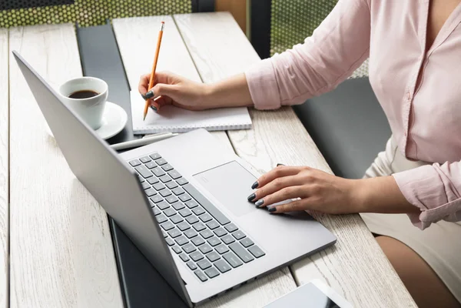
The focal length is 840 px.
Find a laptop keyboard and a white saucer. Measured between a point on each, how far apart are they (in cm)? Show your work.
Laptop keyboard: at (192, 222), depth ≈ 127.0 cm
White saucer: at (108, 122), depth ≈ 149.1 cm
Difference across the image ≈ 22.4 cm
Depth difference = 149.1 − 127.0 = 22.1 cm
Total distance = √(difference across the image² + depth difference²) = √(22.4² + 22.1²) = 31.5 cm
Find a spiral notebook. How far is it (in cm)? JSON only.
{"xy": [185, 118], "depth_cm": 152.2}
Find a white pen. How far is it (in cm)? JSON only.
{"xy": [142, 141], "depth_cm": 144.4}
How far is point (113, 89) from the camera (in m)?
1.615
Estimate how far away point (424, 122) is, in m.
1.413
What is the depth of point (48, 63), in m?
1.721
